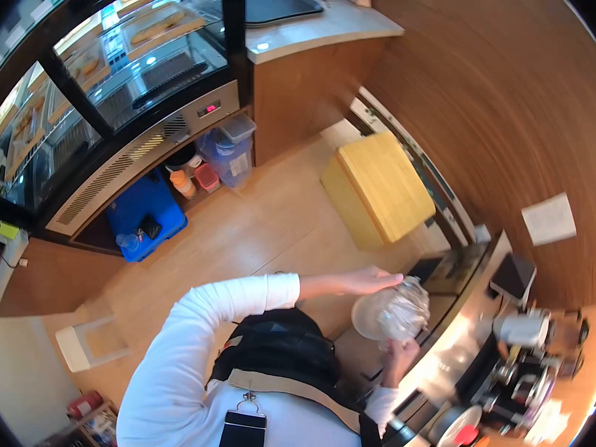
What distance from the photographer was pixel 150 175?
0.997 metres

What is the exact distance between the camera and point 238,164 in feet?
3.225

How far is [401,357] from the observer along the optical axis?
362 millimetres

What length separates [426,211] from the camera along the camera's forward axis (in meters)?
1.093

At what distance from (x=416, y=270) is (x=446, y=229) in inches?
26.60

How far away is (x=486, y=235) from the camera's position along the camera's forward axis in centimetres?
95.6

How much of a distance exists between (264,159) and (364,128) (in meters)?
0.692

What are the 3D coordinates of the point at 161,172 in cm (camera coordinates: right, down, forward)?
(-71.1, -26.3, 102.2)

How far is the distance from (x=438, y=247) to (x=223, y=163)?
60.24 inches

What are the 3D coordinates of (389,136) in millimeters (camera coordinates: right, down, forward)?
(520, -491, 1165)

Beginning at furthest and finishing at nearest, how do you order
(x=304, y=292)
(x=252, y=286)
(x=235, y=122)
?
1. (x=235, y=122)
2. (x=304, y=292)
3. (x=252, y=286)

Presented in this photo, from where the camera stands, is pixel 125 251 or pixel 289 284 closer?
pixel 289 284

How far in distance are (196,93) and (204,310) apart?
1.895ft

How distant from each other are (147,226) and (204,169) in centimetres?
42.5

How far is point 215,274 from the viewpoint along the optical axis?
1273 millimetres

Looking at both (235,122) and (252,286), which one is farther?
(235,122)

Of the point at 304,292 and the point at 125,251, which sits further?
the point at 125,251

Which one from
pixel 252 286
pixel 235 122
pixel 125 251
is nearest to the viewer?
pixel 252 286

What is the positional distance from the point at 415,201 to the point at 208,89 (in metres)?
1.069

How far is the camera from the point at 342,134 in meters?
1.499

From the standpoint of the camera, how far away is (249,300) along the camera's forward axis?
332 mm

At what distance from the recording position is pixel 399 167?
1.105m

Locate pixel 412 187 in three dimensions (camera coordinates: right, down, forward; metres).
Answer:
(0.607, -0.191, 1.095)
